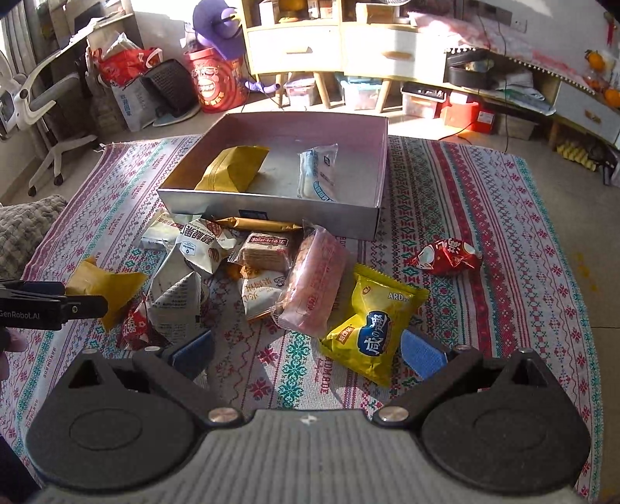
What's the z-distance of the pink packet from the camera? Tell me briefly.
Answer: Along the camera's viewing axis, the pink packet is 21.5 centimetres out.
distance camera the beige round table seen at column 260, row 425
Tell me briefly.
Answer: I'd need a view that shows the beige round table, and this one doesn't.
